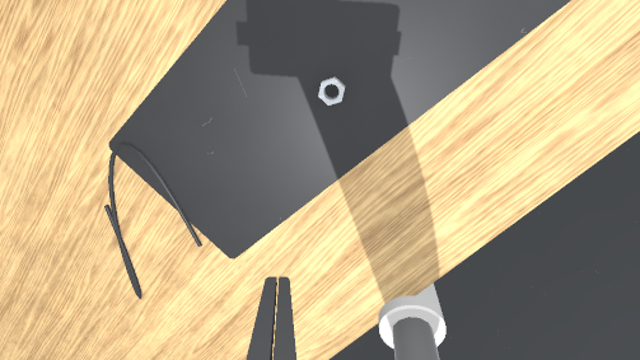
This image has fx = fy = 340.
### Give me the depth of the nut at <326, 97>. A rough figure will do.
around 36 centimeters

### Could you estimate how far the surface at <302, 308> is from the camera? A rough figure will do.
around 50 centimeters

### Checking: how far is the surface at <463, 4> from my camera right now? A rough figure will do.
around 32 centimeters

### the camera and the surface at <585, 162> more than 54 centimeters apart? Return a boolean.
false

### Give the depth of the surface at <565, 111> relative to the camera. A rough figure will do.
around 35 centimeters

